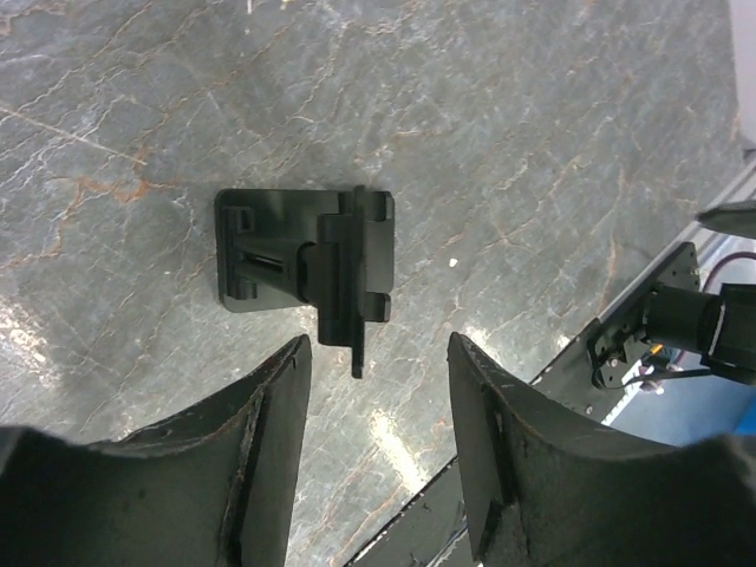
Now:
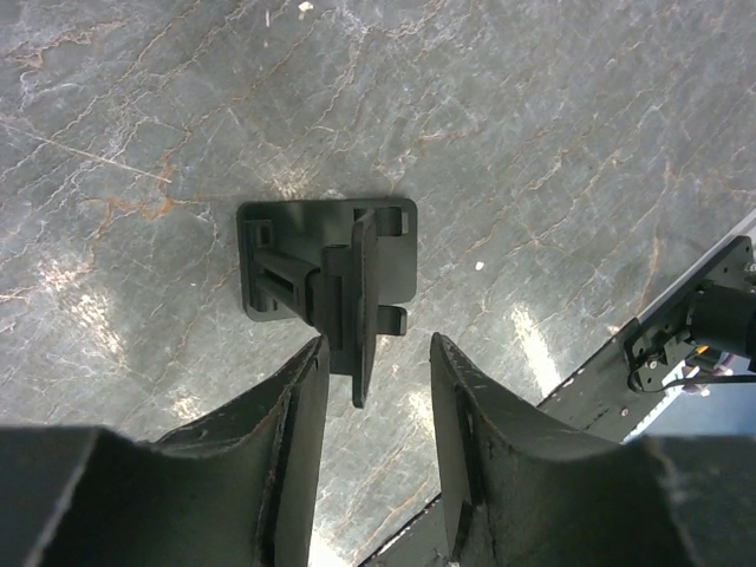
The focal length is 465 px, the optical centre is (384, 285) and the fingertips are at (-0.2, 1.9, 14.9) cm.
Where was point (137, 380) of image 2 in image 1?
[103, 375]
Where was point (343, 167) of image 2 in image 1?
[322, 158]
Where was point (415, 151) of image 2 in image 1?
[391, 147]
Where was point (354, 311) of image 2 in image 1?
[354, 276]
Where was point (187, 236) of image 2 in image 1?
[162, 222]
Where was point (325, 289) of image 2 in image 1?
[321, 258]
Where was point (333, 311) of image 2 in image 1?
[330, 279]
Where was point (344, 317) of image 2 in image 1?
[341, 285]
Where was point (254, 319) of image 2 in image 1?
[231, 310]
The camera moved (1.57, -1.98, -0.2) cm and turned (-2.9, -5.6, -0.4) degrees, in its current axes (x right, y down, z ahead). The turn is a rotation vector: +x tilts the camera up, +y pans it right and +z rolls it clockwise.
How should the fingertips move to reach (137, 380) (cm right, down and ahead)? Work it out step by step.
Match in image 1: (103, 375)
Lens distortion: small
Corrected for the turn = (103, 375) rotated by (2.9, 5.6, 0.4) degrees = (163, 345)
Shift in y = 345 - 380 = -35 px
Pixels from centre = 345 - 285 = 60 px
Depth = (focal length * move down - pixels from centre * move ahead) / shift = (465 * (-1.98) - 60 * (-0.2)) / (-35) = (-920.7 - (-12)) / (-35) = -908.7 / (-35) = 26.0 cm
Right of the camera ~ -14.0 cm
Down from the camera ~ 5.4 cm
Offset = (right, down, depth) - fingertips = (-14.0, 5.4, 26.0) - (-0.2, 1.9, 14.9) = (-13.8, 3.5, 11.1) cm
Is that point where the fingertips would close? no
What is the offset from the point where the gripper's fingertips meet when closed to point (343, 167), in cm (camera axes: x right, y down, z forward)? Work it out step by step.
Match in image 1: (322, 158)
Lens distortion: small
Corrected for the turn = (322, 158) rotated by (2.9, 5.6, 0.4) degrees = (368, 133)
Shift in y = 133 - 167 = -34 px
Pixels from centre = 133 - 285 = -152 px
Depth = (focal length * move down - pixels from centre * move ahead) / shift = (465 * (-1.98) - (-152) * (-0.2)) / (-34) = (-920.7 - 30.4) / (-34) = -951.1 / (-34) = 28.0 cm
Right of the camera = (x - centre x) * depth / focal length = (343 - 384) * 28.0 / 465 = -2.5 cm
Down from the camera = (y - centre y) * depth / focal length = (167 - 285) * 28.0 / 465 = -7.1 cm
Offset = (right, down, depth) - fingertips = (-2.5, -7.1, 28.0) - (-0.2, 1.9, 14.9) = (-2.3, -9.0, 13.1) cm
Is that point where the fingertips would close? no
